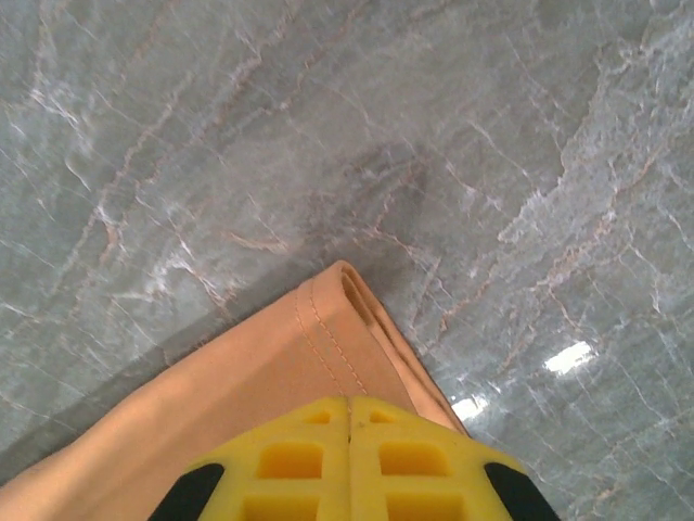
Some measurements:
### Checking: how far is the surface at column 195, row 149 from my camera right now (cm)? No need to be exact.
14cm

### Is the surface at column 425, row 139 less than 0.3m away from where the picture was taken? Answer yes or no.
Yes

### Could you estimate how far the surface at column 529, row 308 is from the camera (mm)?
146mm

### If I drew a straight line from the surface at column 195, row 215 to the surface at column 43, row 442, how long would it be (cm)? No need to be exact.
12cm

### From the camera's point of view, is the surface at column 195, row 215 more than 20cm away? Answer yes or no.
No

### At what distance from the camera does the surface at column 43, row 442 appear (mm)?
170mm

